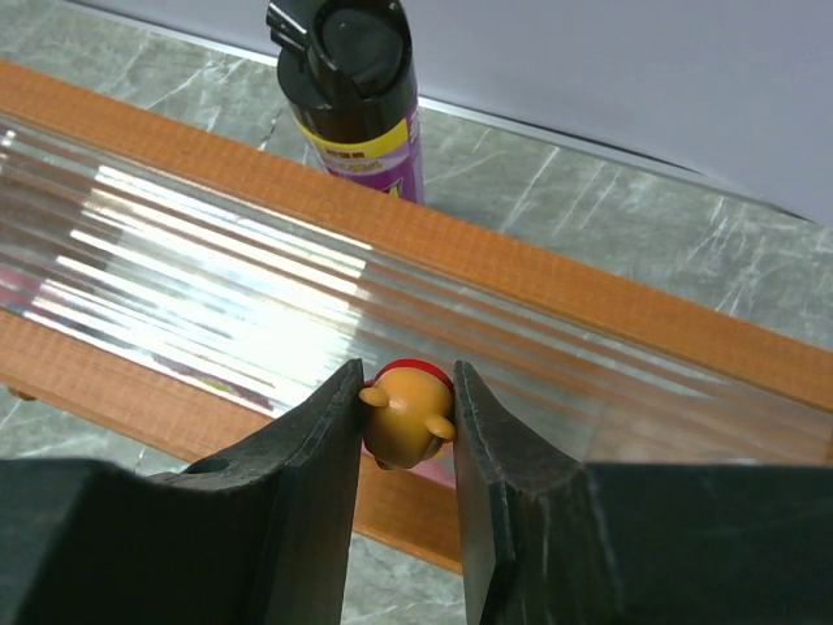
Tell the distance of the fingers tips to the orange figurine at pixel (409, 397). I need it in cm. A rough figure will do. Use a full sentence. The gap from the gripper tips to the orange figurine at pixel (409, 397) is around 3 centimetres.
